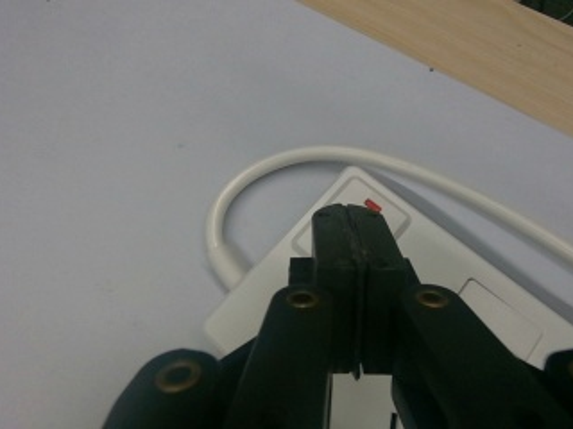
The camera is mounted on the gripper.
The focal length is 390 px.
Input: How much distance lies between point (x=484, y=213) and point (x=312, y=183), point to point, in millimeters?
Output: ~76 mm
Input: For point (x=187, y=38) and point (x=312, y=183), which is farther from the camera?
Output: point (x=187, y=38)
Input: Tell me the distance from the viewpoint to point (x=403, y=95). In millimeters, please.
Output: ~193 mm
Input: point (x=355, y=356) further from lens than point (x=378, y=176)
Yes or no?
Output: no
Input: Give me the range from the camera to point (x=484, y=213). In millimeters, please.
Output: ~161 mm
